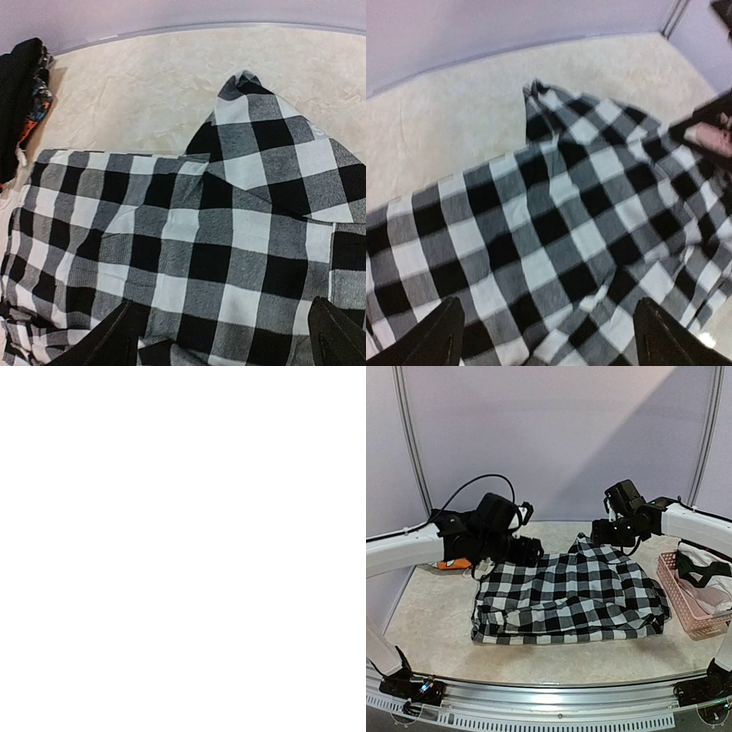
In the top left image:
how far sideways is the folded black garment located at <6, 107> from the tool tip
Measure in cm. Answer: left: 33.6
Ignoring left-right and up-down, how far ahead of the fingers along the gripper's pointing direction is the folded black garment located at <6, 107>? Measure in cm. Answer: 26.0
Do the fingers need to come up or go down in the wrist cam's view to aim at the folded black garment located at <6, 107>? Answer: up
